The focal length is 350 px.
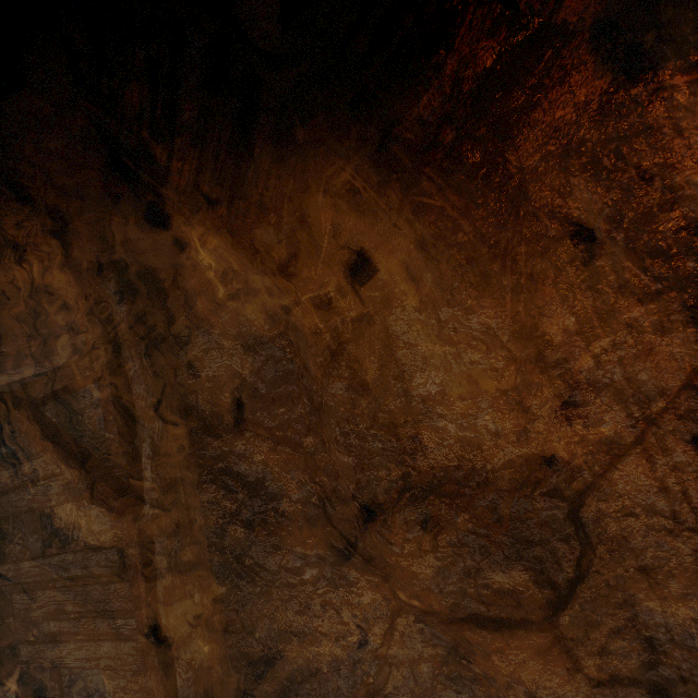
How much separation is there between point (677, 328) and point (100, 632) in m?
5.11

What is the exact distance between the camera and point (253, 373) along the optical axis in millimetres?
3102

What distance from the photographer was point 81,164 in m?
1.80

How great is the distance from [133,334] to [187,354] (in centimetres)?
56

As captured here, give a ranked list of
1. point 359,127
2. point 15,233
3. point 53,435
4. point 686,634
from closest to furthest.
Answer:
point 359,127 < point 15,233 < point 686,634 < point 53,435

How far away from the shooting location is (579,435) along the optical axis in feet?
7.34

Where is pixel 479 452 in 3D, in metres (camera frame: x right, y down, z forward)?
(0.85, 0.67, 2.28)

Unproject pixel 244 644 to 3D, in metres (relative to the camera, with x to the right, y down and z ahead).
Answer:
(-0.94, 2.67, 3.16)

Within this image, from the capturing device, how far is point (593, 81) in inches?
74.2

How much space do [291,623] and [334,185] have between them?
3660 mm

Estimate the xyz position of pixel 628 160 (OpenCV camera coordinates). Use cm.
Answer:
(166, -111, 207)

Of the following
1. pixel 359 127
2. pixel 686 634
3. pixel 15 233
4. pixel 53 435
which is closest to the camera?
pixel 359 127

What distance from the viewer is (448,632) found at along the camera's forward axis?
2.72 meters

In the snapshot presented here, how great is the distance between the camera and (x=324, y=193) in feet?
7.18

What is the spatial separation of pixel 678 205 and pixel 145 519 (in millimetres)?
4028

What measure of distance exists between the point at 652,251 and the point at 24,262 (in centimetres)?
405

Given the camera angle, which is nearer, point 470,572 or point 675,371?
point 675,371

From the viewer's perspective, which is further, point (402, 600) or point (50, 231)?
point (402, 600)

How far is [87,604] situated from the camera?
324 cm

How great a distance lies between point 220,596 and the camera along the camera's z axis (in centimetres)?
325

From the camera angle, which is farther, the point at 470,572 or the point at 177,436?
the point at 177,436

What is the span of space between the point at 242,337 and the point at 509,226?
89.8 inches

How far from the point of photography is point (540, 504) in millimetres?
2227
